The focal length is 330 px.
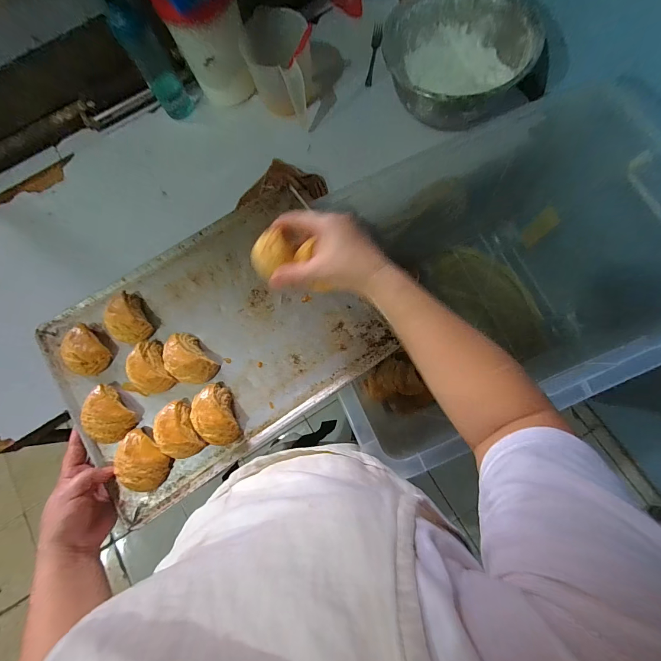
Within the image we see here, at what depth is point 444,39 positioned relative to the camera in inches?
29.73

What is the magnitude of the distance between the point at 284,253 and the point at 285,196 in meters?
0.191

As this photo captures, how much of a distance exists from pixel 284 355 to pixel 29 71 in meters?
0.960

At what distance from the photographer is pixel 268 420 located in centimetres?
46.5

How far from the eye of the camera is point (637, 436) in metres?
1.194

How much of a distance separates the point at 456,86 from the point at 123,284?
78.6 cm

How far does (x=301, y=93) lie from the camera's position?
722mm

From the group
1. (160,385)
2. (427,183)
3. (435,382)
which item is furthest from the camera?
(427,183)

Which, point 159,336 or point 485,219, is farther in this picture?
point 485,219

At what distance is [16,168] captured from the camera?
85.6 centimetres

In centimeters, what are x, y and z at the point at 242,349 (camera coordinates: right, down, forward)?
(-13.1, 2.8, 49.0)

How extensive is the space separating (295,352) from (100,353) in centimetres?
27.8

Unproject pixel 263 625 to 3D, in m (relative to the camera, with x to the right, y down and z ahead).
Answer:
(-0.037, 0.164, 0.183)

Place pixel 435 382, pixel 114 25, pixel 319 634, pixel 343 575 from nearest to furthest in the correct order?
pixel 319 634 < pixel 343 575 < pixel 435 382 < pixel 114 25

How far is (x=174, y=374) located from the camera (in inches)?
18.26

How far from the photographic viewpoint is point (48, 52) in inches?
30.30

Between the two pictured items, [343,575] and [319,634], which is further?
[343,575]

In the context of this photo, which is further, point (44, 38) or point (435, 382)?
point (44, 38)

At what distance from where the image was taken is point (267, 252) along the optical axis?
0.399 metres

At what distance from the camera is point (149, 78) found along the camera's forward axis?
762 millimetres

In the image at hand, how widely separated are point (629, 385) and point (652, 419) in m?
0.123

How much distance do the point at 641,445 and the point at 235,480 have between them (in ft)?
5.022

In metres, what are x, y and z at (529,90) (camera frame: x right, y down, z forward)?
(0.411, -0.496, 0.680)
